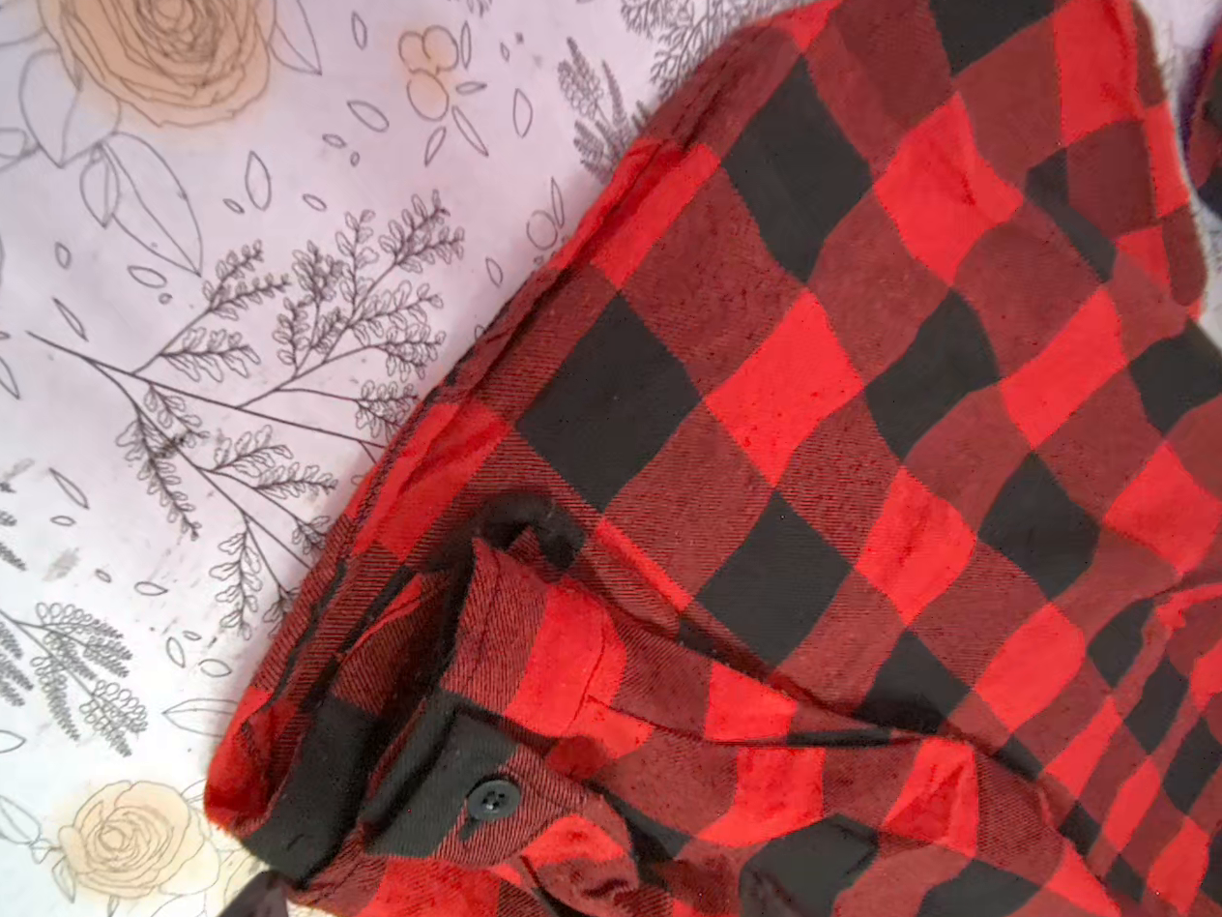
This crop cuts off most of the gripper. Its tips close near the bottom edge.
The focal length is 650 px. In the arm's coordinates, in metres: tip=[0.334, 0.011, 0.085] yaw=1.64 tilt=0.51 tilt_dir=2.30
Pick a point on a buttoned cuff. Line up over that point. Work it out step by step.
Buttoned cuff: pixel (491, 796)
Going straight down, the gripper lands at: (419, 752)
Gap right in the image: about 0.015 m
Gap up in the image: about -0.012 m
Image right, in the arm's axes = (cos(yaw), sin(yaw)) = (cos(1.64), sin(1.64)) = (-0.069, 0.998)
Image up, in the arm's axes = (-sin(yaw), cos(yaw)) = (-0.998, -0.069)
Move = gap right * image right + gap up * image up = 0.015 * (-0.069, 0.998) + (-0.012) * (-0.998, -0.069) = (0.011, 0.016) m
Goal = tip + move = (0.334, 0.011) + (0.011, 0.016) = (0.345, 0.027) m
Length of the move = sqrt(0.011^2 + 0.016^2) = 0.019 m
Already lined up (within 0.02 m)? 0.019 < 0.02, so yes
